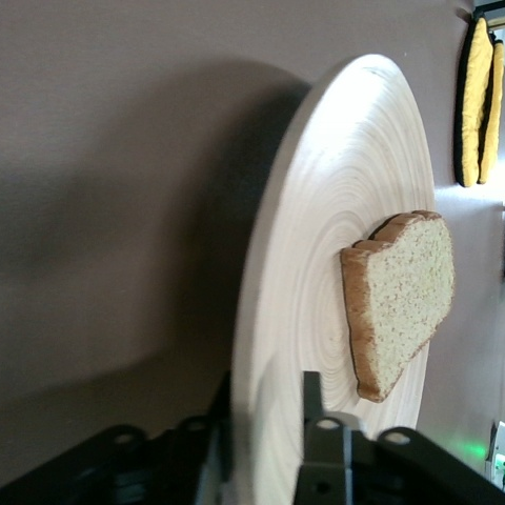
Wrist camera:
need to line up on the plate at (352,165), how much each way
Just 0.044 metres to the right and 0.111 metres up.
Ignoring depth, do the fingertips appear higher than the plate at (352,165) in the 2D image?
No.
